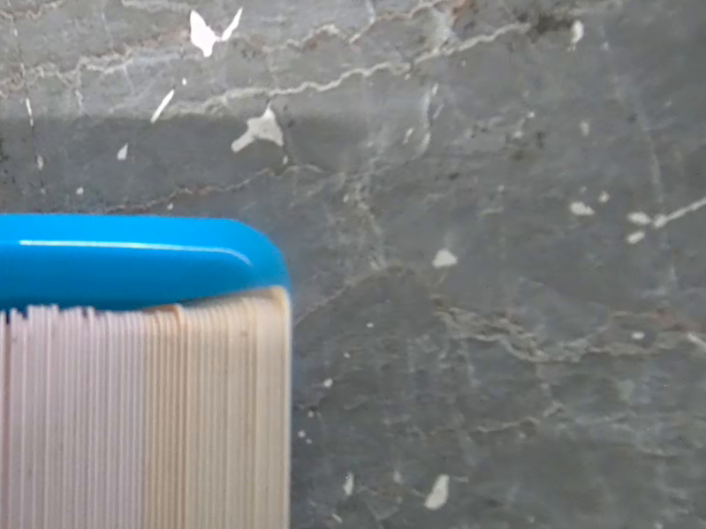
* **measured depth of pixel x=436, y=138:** 13.9 cm
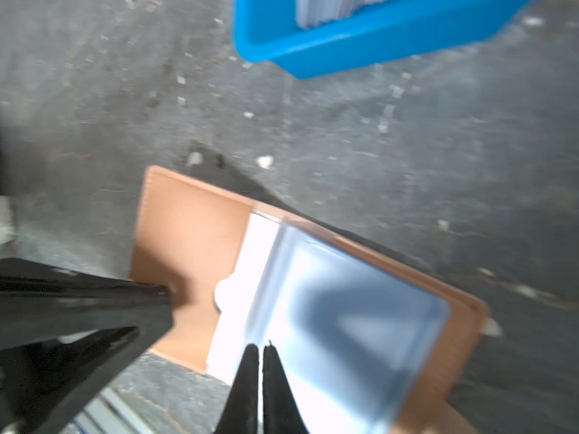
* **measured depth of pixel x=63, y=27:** 21.3 cm
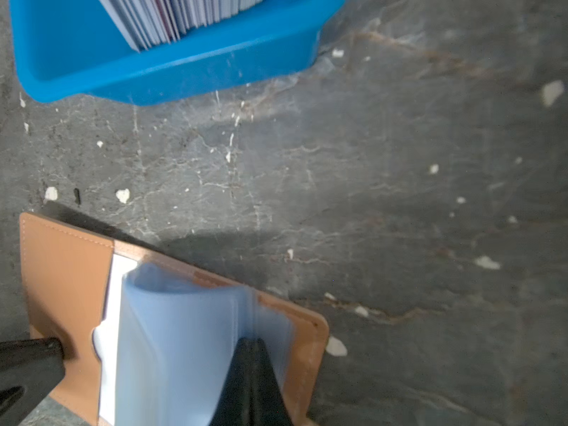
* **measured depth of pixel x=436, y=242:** 8.6 cm
